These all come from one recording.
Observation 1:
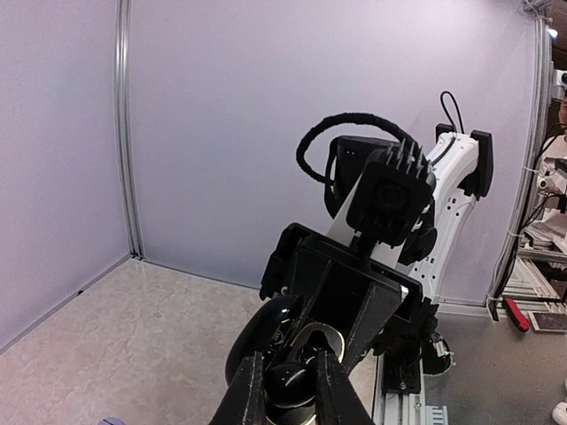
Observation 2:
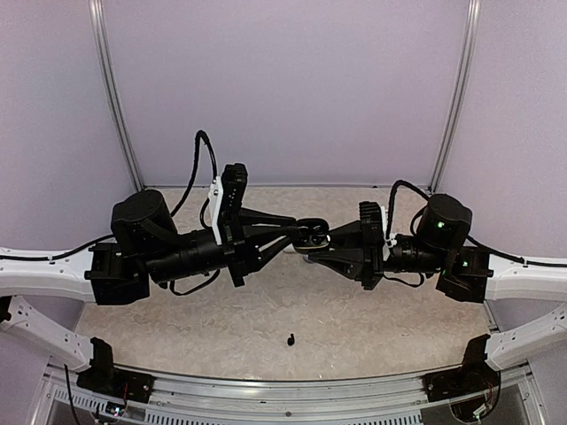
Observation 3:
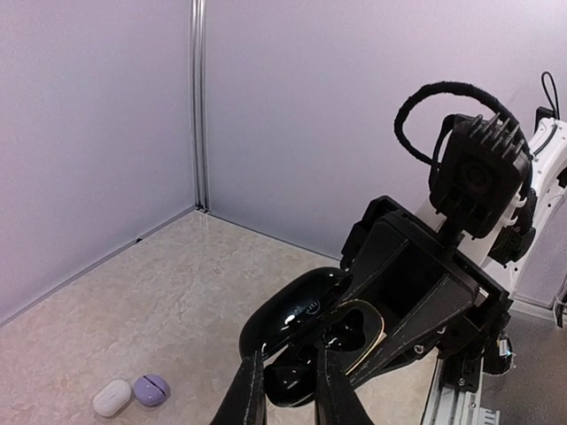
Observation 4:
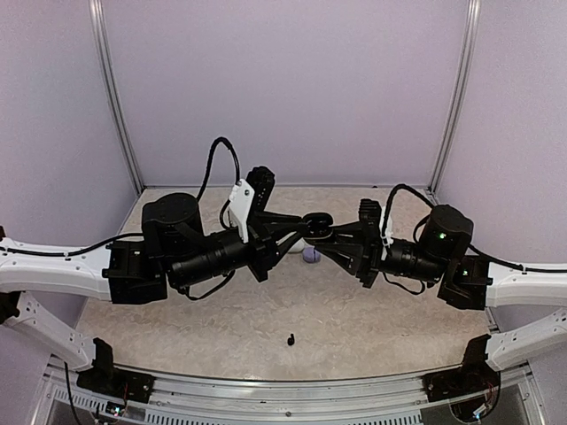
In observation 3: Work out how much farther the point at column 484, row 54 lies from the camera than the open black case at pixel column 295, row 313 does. about 334 mm
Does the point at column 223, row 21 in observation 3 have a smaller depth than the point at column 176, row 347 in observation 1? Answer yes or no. no
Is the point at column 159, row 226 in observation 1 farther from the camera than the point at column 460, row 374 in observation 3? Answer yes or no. yes
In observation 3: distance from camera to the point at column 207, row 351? about 463 mm
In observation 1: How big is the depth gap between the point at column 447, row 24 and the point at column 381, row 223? about 344 mm
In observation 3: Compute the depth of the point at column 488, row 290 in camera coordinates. about 146 mm
